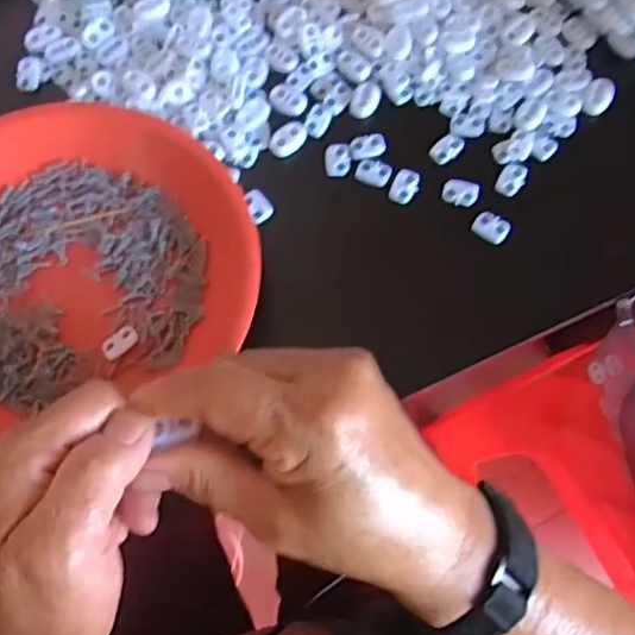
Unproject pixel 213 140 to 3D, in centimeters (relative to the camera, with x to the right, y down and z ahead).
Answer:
(-6.0, -10.3, 38.6)

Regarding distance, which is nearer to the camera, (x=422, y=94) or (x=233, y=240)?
(x=233, y=240)

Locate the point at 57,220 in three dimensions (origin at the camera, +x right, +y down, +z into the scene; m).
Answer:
(-0.144, -0.054, 0.370)

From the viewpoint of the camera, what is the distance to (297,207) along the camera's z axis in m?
0.647

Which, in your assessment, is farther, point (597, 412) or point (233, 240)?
point (597, 412)

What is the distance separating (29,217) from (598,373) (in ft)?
1.653

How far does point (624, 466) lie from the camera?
23.05 inches

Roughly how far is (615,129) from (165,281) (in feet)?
1.187

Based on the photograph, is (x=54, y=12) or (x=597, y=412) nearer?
(x=54, y=12)

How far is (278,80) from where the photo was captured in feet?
1.325

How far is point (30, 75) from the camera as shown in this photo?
1.327 ft

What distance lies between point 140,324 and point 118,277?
0.097ft

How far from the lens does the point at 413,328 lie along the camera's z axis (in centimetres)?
63.8

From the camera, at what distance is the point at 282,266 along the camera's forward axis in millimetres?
665

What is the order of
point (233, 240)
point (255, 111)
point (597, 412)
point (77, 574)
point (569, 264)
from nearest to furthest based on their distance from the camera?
point (77, 574), point (233, 240), point (255, 111), point (569, 264), point (597, 412)

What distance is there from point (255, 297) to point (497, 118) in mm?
186

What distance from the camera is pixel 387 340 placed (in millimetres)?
652

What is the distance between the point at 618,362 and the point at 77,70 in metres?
0.505

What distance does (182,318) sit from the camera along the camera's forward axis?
35.3cm

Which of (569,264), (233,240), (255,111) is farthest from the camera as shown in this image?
(569,264)

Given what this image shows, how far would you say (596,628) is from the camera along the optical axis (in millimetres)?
286

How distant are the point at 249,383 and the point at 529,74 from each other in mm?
283

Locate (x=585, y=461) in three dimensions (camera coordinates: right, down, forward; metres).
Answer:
(0.256, 0.138, 0.619)
